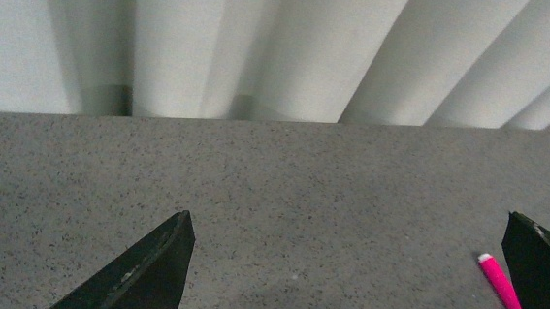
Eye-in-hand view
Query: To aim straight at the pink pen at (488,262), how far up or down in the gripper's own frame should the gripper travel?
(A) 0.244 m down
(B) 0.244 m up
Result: (A)
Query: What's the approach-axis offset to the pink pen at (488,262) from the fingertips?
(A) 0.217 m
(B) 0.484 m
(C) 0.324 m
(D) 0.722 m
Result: (A)
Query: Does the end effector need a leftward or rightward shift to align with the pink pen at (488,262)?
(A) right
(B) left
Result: (A)
